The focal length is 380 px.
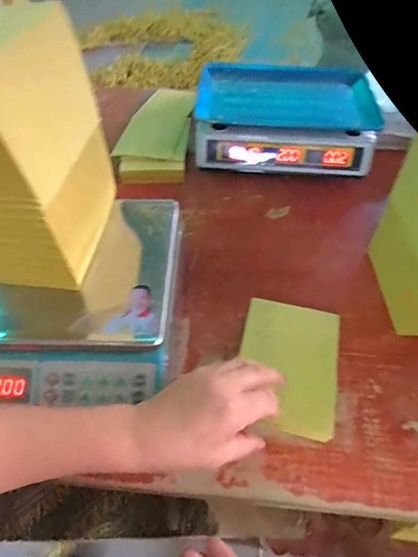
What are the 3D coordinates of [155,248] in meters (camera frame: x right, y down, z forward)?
(-0.067, -0.037, 0.474)

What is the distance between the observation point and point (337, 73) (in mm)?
761

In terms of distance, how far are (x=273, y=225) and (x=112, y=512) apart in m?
0.697

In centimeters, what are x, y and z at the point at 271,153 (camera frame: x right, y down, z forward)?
(11.1, -22.5, 68.1)

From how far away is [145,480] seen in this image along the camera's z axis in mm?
392

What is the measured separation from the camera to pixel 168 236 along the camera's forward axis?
0.481 metres

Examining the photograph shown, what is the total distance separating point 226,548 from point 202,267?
36.3 cm

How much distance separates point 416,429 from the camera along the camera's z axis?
426 millimetres

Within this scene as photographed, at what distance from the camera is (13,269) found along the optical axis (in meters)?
0.408

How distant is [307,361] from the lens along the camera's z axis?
44.6 centimetres

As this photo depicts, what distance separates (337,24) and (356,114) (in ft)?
6.730

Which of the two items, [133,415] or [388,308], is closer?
[133,415]

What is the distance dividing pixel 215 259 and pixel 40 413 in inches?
13.64

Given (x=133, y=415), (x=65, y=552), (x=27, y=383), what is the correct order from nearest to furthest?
(x=133, y=415) → (x=27, y=383) → (x=65, y=552)

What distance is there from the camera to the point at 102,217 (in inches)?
18.36

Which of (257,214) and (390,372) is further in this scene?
(257,214)

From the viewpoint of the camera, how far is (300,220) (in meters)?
0.640

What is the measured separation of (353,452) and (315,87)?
637 millimetres

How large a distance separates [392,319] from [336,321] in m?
0.102

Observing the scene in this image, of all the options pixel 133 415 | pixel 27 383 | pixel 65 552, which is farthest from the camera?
pixel 65 552

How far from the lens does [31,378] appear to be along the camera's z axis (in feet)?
1.282

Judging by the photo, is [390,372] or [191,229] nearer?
[390,372]

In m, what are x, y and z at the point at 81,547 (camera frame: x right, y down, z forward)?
(-0.357, 0.757, 1.067)
